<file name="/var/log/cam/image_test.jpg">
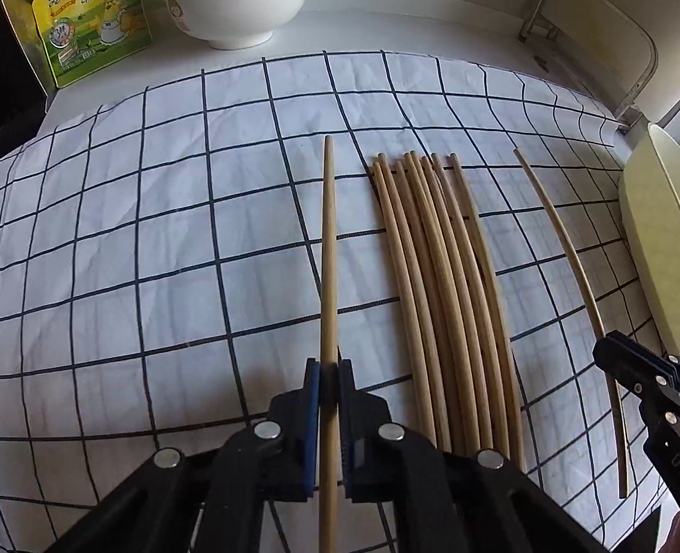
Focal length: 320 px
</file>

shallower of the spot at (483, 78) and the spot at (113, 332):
The spot at (113, 332)
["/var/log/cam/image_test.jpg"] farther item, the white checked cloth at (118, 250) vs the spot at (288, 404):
The white checked cloth at (118, 250)
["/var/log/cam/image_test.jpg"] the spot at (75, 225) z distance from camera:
15 cm
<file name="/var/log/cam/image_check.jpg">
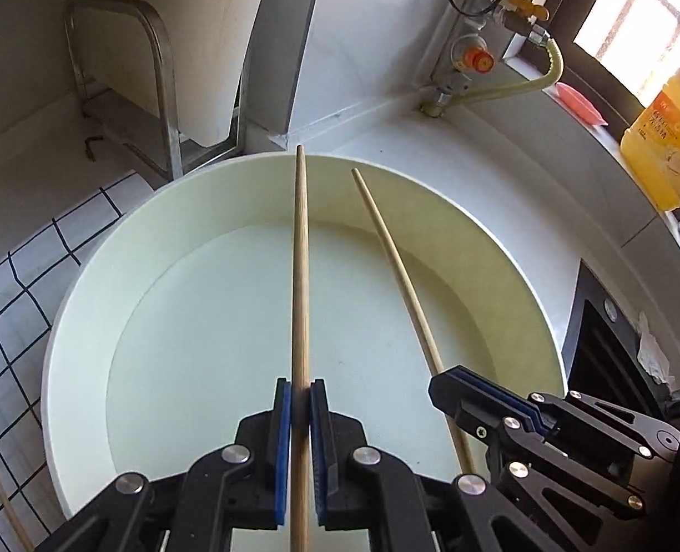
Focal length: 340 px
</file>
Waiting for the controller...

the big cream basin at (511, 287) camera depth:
22 cm
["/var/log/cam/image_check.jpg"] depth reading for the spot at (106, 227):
20 cm
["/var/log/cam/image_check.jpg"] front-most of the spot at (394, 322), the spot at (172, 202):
The spot at (172, 202)
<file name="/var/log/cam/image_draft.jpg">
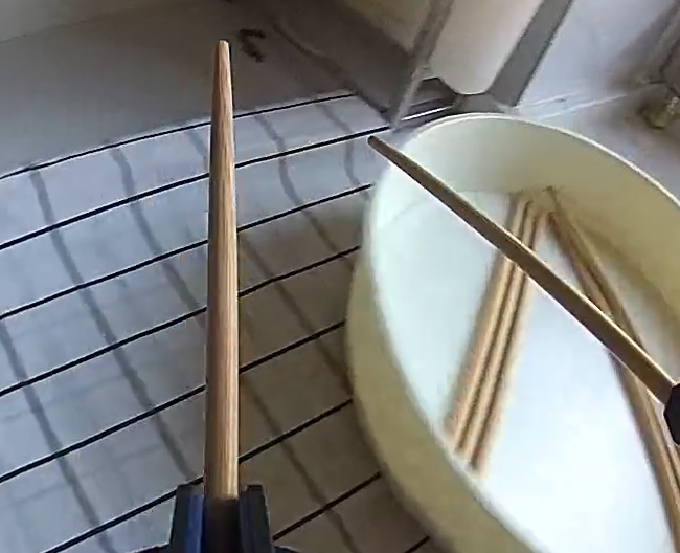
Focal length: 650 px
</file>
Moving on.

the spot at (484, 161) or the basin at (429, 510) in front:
The basin at (429, 510)
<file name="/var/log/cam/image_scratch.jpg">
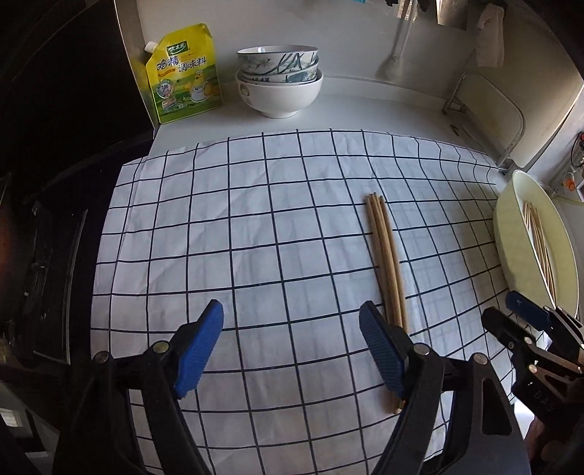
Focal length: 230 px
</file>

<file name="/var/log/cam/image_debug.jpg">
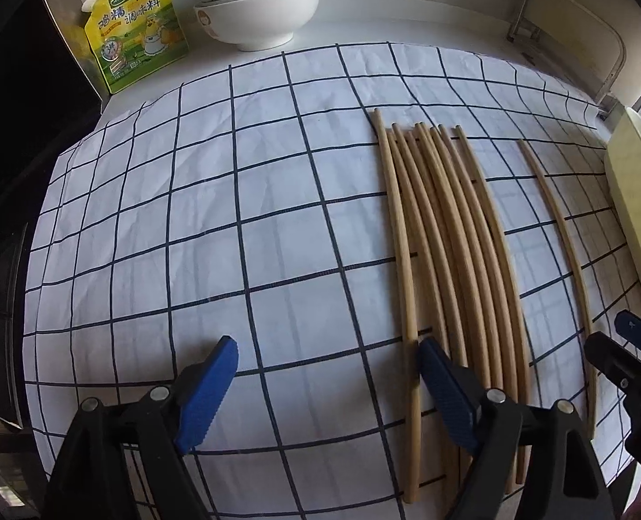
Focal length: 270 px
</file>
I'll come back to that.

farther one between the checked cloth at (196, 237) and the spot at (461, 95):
The spot at (461, 95)
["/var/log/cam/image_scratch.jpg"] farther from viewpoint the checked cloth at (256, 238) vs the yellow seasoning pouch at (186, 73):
The yellow seasoning pouch
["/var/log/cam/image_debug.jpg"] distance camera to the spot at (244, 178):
15 cm
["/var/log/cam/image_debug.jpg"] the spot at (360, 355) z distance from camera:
12 cm
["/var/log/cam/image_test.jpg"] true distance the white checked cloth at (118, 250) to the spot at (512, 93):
34 cm
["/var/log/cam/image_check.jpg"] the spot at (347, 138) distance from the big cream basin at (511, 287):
24 cm
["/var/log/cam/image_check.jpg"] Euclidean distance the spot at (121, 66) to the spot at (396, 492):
32 cm
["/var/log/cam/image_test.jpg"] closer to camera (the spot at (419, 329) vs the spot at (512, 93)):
The spot at (419, 329)
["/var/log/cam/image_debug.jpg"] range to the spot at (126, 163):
17 cm
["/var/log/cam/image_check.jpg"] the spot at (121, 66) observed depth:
20 cm
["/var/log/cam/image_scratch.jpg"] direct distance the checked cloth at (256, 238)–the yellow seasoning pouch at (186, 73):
33 cm
